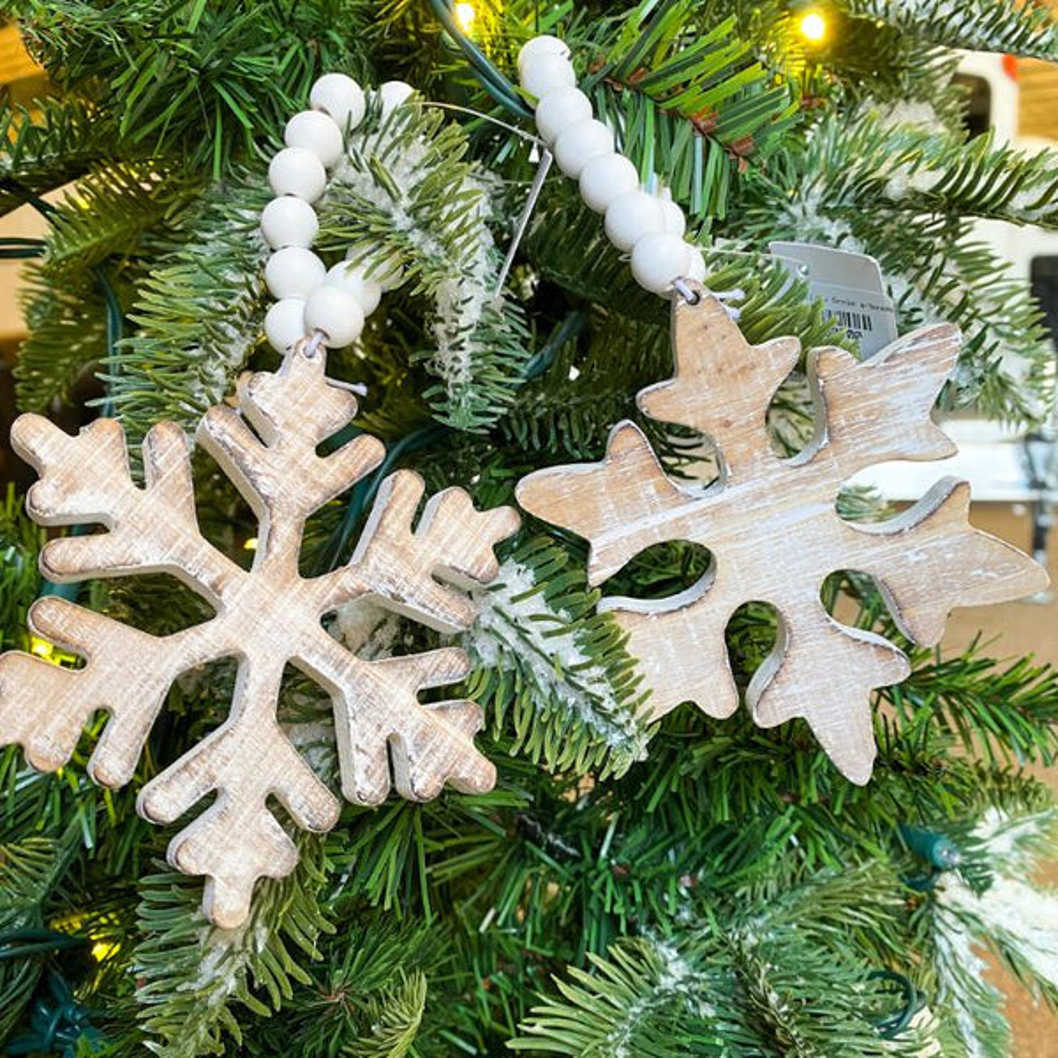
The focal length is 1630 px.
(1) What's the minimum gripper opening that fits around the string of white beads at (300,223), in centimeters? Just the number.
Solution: 3.6
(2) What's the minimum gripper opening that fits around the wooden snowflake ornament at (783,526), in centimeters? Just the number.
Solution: 11.6
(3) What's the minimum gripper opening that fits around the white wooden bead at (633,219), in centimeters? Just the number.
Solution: 1.5
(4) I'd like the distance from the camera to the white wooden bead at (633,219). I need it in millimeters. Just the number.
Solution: 410
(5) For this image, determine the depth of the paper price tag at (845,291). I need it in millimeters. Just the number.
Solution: 463
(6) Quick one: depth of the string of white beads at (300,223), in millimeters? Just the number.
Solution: 404
